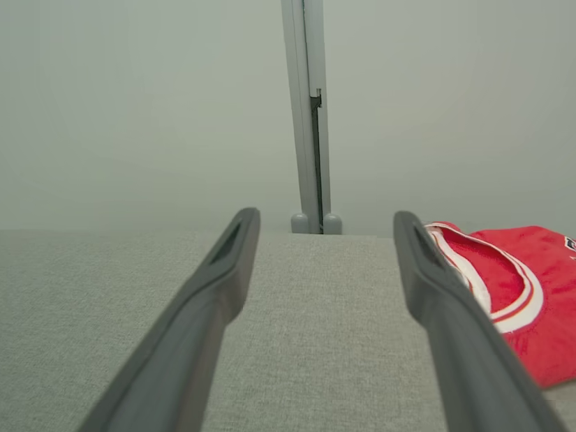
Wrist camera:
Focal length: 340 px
> I'm wondering how far the folded jersey at pixel column 570, row 330 is from the spot at pixel column 311, row 416. Answer in a sentence.
The 3D distance between the spot at pixel column 311, row 416 and the folded jersey at pixel column 570, row 330 comes to 20 cm.
> From this vantage point, how far off is the folded jersey at pixel column 570, row 330? Answer in a sentence.
The scene depth at the folded jersey at pixel column 570, row 330 is 23 cm.
> Which object, the spot at pixel column 311, row 416 or the spot at pixel column 91, row 51, has more distance to the camera? Answer in a sentence.
Of the spot at pixel column 311, row 416 and the spot at pixel column 91, row 51, the more remote from the camera is the spot at pixel column 91, row 51.
> Depth of the spot at pixel column 395, row 279 from the viewer? Answer in a sentence.
The distance from the camera to the spot at pixel column 395, row 279 is 33 cm.
